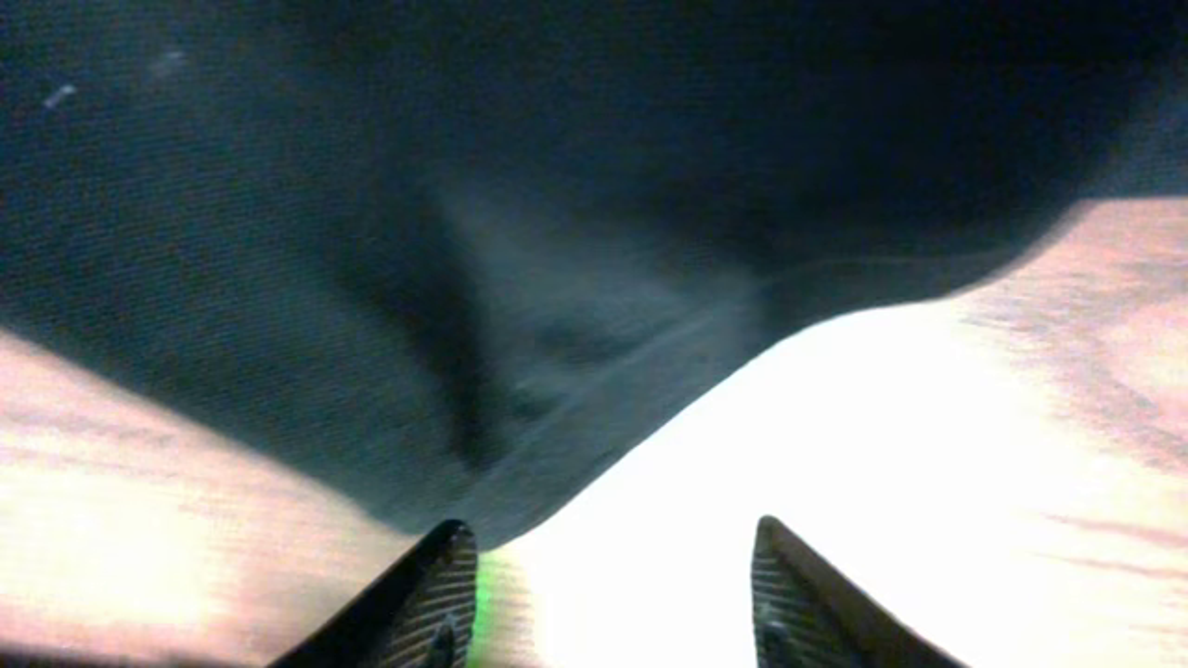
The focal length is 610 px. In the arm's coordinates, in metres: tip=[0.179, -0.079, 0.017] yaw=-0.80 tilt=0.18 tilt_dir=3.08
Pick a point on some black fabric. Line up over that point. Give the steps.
Black fabric: pixel (418, 231)
Going straight down, the gripper lands at: (610, 447)
Gap right in the picture: about -0.030 m
Gap up in the picture: about 0.043 m
Picture right, in the arm's axes = (cos(yaw), sin(yaw)) = (cos(-0.80), sin(-0.80)) = (0.697, -0.717)
Picture up, in the arm's axes = (-sin(yaw), cos(yaw)) = (0.717, 0.697)
Move = gap right * picture right + gap up * picture up = -0.030 * (0.697, -0.717) + 0.043 * (0.717, 0.697) = (0.010, 0.051) m
New position = tip + move = (0.179, -0.079) + (0.010, 0.051) = (0.189, -0.028) m
Distance to move = sqrt(0.010^2 + 0.051^2) = 0.052 m
Lined up already (within 0.02 m)? 0.052 >= 0.02, so no
